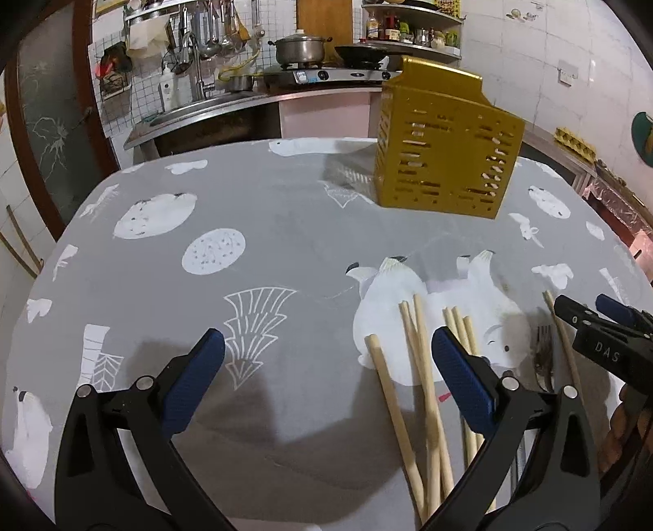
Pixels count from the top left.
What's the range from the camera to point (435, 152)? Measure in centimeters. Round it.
21
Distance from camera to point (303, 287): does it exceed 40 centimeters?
Nope
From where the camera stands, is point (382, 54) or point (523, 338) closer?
point (523, 338)
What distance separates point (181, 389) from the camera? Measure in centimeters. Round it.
7
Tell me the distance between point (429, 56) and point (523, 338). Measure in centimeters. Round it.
212
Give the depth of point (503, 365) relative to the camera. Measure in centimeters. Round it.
13
